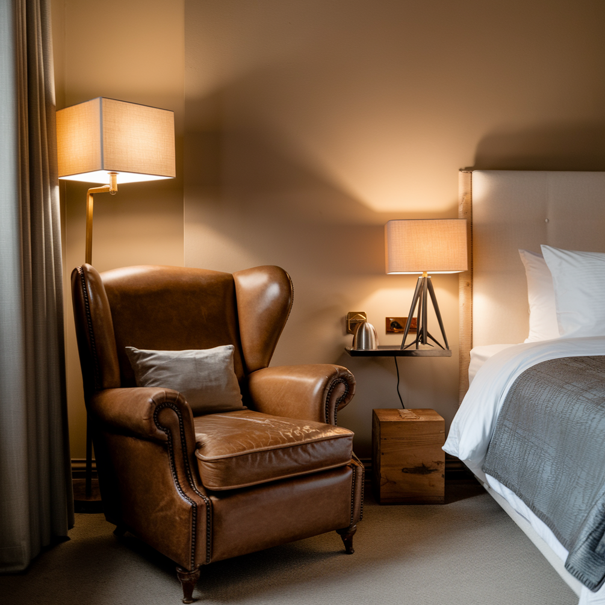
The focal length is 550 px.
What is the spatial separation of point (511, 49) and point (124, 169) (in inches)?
84.9

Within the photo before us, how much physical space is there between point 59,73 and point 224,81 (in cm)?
84

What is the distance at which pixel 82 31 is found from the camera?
2.83 metres

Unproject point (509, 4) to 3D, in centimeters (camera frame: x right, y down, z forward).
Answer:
(111, -160, 293)

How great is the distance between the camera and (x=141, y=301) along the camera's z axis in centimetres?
233

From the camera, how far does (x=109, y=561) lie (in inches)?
76.9

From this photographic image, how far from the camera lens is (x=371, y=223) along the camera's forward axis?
2936 millimetres

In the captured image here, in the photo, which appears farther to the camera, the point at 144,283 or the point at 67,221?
the point at 67,221

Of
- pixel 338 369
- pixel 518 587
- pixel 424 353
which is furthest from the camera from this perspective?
pixel 424 353

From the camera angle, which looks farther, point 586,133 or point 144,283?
point 586,133

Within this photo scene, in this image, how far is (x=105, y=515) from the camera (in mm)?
2187

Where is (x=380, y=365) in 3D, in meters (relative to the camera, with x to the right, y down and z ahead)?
(0.42, 0.34, 2.96)

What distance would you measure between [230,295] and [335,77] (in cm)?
131

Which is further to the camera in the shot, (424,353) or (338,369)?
(424,353)

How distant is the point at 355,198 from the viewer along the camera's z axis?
2.93m

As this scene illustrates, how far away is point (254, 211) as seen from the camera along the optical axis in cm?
288

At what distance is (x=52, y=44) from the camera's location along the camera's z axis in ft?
8.39

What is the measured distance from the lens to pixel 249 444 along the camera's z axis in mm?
1738

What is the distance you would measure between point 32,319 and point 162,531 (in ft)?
2.95

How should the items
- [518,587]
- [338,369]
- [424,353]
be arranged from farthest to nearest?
1. [424,353]
2. [338,369]
3. [518,587]

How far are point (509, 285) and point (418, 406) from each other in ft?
2.65

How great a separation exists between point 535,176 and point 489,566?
1948mm

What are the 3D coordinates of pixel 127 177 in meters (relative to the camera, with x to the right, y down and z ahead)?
(-0.82, -0.58, 2.55)
